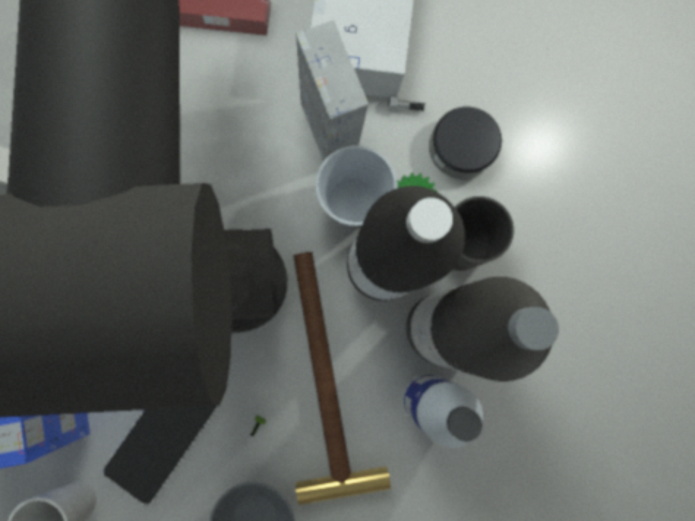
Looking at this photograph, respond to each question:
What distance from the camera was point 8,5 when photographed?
74.1 cm

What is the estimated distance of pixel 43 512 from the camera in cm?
63.1

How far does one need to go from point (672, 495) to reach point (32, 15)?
0.80 metres

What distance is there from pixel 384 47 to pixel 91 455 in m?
0.60

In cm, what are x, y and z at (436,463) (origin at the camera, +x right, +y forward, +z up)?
(10.7, 70.2, -24.5)

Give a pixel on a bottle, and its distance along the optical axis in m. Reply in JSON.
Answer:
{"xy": [444, 410], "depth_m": 0.558}

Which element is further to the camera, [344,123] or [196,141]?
[196,141]

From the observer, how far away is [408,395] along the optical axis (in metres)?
0.67

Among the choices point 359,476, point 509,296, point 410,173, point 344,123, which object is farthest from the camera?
point 410,173

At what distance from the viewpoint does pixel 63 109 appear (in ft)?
0.73

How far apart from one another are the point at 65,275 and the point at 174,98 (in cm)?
10.4

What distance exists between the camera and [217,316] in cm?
24.6

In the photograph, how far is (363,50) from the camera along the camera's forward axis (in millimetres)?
681

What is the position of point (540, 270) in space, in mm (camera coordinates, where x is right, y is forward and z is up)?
(240, 737, -12)

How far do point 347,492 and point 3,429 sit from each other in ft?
1.23

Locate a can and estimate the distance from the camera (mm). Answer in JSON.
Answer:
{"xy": [466, 142], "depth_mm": 715}

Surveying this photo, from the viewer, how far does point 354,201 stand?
2.397ft

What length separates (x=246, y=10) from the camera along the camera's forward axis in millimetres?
719

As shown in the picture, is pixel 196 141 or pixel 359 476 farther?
pixel 196 141
